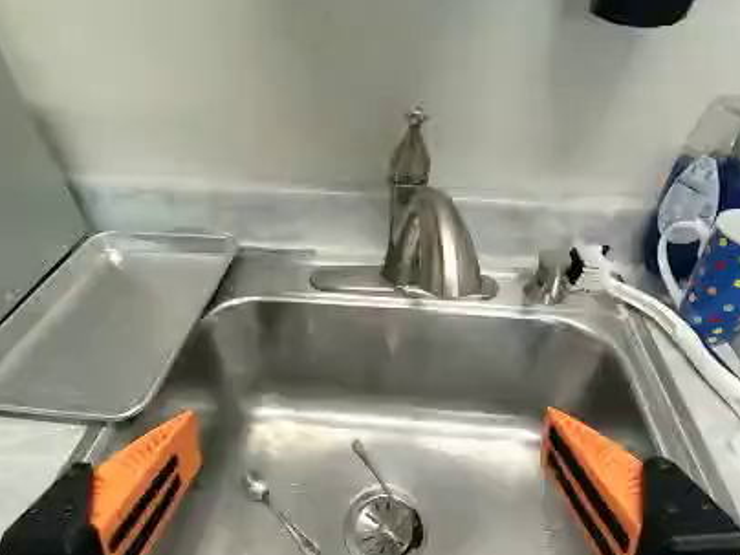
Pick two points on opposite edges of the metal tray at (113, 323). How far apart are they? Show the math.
True size ~ 31.1 cm
Edges: (24, 413), (202, 234)
Apparent size = sqrt((202 - 24)**2 + (413 - 234)**2) = 252 px
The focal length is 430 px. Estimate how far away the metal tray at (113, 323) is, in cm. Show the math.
Distance = focal length * true size / apparent size = 430 * 31.1 / 252 = 53.1 cm
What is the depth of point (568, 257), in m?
0.535
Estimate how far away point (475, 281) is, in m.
0.325
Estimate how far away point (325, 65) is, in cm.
50.0
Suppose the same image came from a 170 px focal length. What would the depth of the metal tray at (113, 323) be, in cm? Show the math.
Distance = focal length * true size / apparent size = 170 * 31.1 / 252 = 21.0 cm
